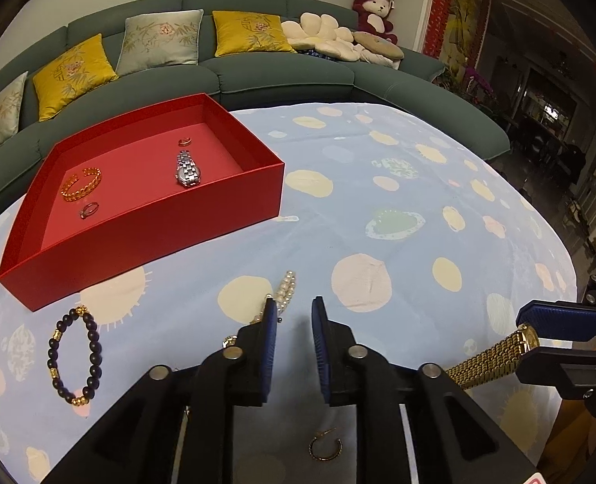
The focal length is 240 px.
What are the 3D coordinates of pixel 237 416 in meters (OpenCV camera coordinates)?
(-0.031, 0.090, 0.098)

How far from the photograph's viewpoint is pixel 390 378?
63 mm

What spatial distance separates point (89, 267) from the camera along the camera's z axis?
118 mm

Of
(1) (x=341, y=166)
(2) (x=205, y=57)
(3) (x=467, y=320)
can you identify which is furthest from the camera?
(2) (x=205, y=57)

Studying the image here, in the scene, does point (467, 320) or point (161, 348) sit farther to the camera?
point (467, 320)

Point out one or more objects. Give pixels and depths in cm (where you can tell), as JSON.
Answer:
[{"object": "red tray", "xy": [144, 234], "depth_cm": 13.3}, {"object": "silver watch", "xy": [187, 168], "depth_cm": 21.0}, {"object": "gold chain bracelet", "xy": [81, 184]}, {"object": "pearl bracelet", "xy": [285, 287]}, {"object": "small gold hoop earring", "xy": [325, 448]}, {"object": "small ring", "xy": [89, 209]}]

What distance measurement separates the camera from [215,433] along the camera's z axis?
0.043 metres

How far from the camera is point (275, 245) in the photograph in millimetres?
176

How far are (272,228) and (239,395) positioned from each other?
0.137m

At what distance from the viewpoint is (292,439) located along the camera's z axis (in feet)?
0.306

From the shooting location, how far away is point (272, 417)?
0.101m

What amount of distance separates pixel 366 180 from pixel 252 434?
0.248 metres

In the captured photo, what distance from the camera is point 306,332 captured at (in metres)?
0.136

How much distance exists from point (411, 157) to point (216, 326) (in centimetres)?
32.8

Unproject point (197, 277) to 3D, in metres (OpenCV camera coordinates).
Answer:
(-0.066, 0.023, 0.150)

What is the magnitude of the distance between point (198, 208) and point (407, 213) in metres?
0.187

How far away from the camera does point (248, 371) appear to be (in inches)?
2.81

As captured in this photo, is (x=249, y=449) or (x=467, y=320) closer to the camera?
(x=249, y=449)
